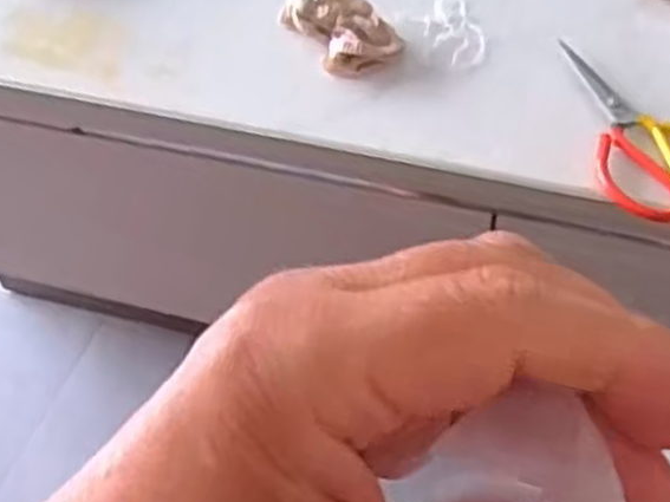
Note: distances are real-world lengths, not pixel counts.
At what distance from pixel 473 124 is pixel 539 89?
0.228 feet

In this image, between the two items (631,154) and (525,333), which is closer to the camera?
(525,333)

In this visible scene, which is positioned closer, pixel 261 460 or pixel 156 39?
pixel 261 460

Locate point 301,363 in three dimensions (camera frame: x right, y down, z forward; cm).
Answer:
(-0.5, 1.8, 15.6)

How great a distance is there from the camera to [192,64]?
0.87 meters

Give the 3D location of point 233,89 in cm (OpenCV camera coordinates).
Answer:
(-9.2, -14.7, 85.8)

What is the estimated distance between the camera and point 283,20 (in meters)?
0.90

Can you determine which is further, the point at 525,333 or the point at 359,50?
the point at 359,50

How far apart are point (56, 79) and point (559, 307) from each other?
751 millimetres

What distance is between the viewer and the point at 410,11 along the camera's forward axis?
3.015 feet

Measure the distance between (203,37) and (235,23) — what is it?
36 mm

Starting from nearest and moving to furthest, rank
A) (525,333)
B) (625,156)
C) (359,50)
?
(525,333) < (625,156) < (359,50)

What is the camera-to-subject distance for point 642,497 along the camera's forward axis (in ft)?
0.60

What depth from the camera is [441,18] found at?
0.91 meters

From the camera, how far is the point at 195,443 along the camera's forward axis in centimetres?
16.2

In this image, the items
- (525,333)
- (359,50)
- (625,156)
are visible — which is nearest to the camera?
(525,333)

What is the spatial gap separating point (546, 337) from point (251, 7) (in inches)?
32.16

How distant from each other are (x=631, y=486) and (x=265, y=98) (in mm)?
707

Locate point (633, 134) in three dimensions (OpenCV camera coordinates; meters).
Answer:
(0.252, -0.099, 0.785)

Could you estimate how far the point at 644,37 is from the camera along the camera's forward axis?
877 millimetres

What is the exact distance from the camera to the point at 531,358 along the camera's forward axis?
0.15 metres

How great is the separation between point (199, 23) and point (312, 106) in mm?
151

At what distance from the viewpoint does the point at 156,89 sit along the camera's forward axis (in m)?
0.85
